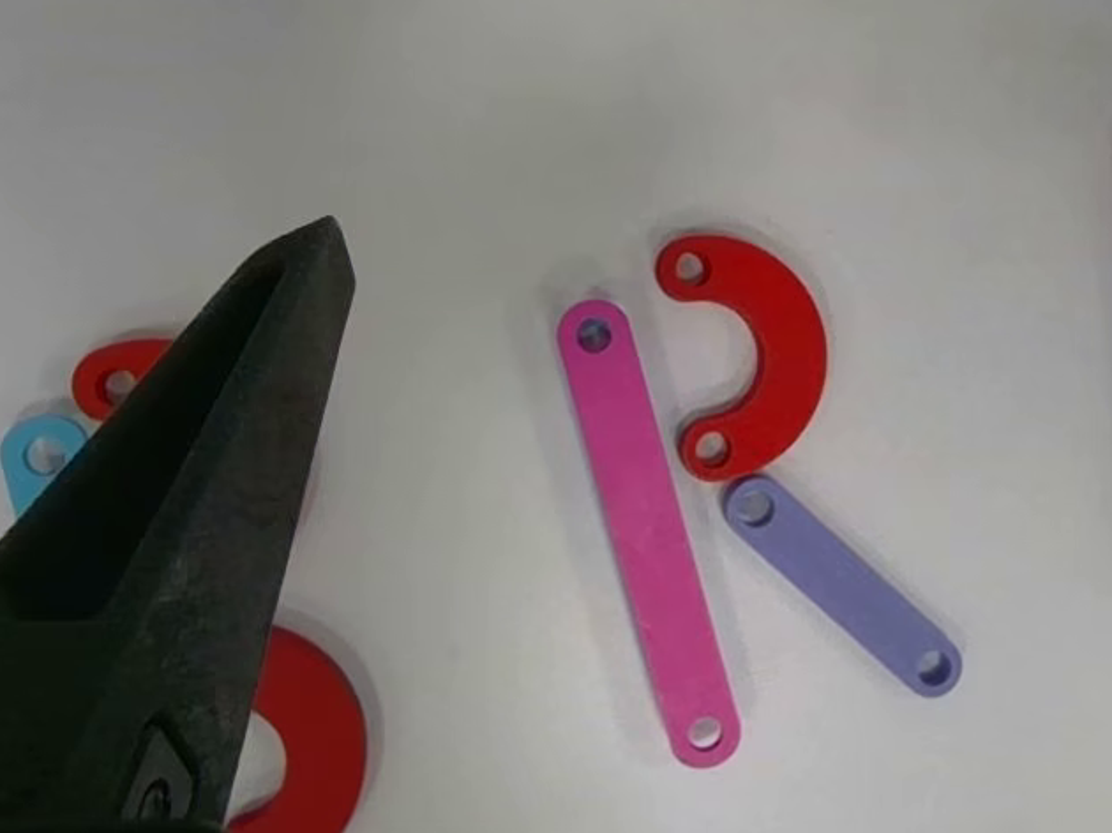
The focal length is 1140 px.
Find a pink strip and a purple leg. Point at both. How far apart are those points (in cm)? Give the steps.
Pink strip: at (650, 532), depth ~ 30.7 cm
Purple leg: at (844, 585), depth ~ 32.4 cm
Gap in the image plane ~ 5.7 cm
Depth gap = 32.4 - 30.7 = 1.7 cm
Straight-line distance = sqrt(gap in the image plane**2 + depth gap**2) = sqrt(5.7**2 + 1.7**2) = 5.9 cm
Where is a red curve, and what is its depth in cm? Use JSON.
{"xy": [793, 355], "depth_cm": 32.0}
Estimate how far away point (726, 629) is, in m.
0.32
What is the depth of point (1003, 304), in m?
0.34
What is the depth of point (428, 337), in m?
0.31
